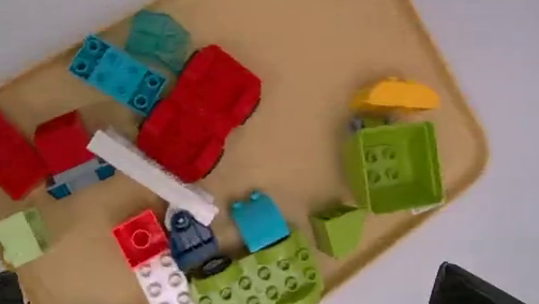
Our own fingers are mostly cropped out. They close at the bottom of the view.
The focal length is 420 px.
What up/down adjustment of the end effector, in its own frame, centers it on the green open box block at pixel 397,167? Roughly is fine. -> down 9 cm
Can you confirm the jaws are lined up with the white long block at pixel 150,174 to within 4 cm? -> no
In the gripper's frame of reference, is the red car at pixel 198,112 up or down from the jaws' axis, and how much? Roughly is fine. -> down 5 cm
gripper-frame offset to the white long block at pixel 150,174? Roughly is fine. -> left 5 cm, down 7 cm and forward 17 cm
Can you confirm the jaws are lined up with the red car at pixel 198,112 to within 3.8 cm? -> no
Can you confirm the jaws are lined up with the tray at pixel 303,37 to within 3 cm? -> no
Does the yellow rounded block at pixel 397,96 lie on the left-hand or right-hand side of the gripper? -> right
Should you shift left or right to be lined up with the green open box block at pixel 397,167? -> right
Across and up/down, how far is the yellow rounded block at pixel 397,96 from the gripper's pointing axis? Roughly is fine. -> right 14 cm and down 4 cm
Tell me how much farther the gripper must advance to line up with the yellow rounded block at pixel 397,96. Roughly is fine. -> 24 cm
